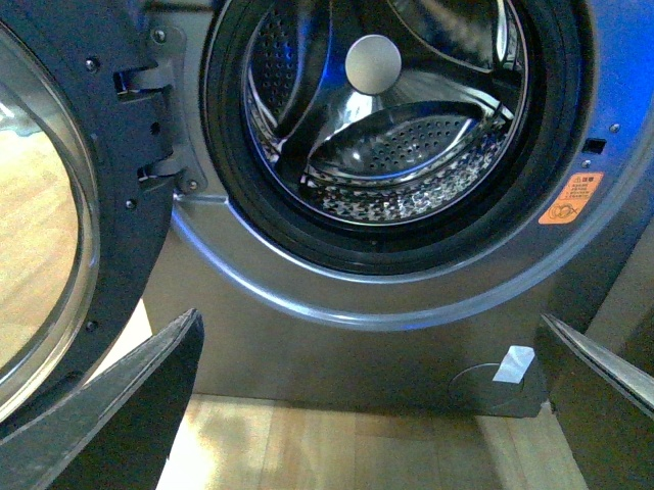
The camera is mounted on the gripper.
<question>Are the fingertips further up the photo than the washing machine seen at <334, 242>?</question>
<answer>No.</answer>
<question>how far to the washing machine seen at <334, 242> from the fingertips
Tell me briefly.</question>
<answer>42.7 cm.</answer>
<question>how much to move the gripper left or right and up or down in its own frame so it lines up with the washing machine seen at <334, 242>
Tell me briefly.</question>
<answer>Shift 0.1 cm right and 18.8 cm down.</answer>
